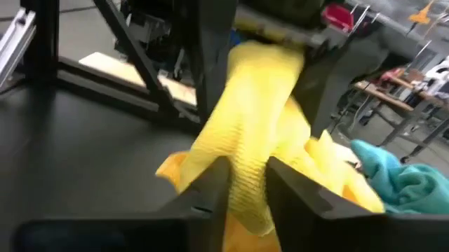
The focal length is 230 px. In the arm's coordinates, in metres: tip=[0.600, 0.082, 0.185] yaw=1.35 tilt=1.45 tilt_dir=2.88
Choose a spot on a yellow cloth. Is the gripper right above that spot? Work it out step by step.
Yellow cloth: pixel (256, 129)
Spot straight below the gripper: (247, 166)
Error right in the picture ≈ -0.003 m
Error up in the picture ≈ 0.007 m
Picture right, in the arm's axes = (cos(yaw), sin(yaw)) = (cos(1.35), sin(1.35)) = (0.219, 0.976)
Picture up, in the arm's axes = (-sin(yaw), cos(yaw)) = (-0.976, 0.219)
Move = error right × picture right + error up × picture up = -0.003 × (0.219, 0.976) + 0.007 × (-0.976, 0.219) = (-0.007, -0.001) m
Target = tip + move = (0.600, 0.082) + (-0.007, -0.001) = (0.593, 0.081) m
Distance to move = √((-0.007)² + (-0.001)²) = 0.007 m
Lined up (within 0.02 m)? 0.007 < 0.02, so yes
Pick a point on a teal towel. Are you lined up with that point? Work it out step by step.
Teal towel: pixel (410, 185)
Spot straight below the gripper: (247, 166)
Error right in the picture ≈ 0.255 m
Error up in the picture ≈ 0.131 m (as if seen from straight overhead; perspective puts the point's pixel below the landing spot)
Picture right, in the arm's axes = (cos(yaw), sin(yaw)) = (cos(1.35), sin(1.35)) = (0.219, 0.976)
Picture up, in the arm's axes = (-sin(yaw), cos(yaw)) = (-0.976, 0.219)
Move = error right × picture right + error up × picture up = 0.255 × (0.219, 0.976) + 0.131 × (-0.976, 0.219) = (-0.072, 0.278) m
Target = tip + move = (0.600, 0.082) + (-0.072, 0.278) = (0.528, 0.360) m
Distance to move = √((-0.072)² + 0.278²) = 0.287 m
Lined up (within 0.02 m)? 0.287 ≥ 0.02, so no
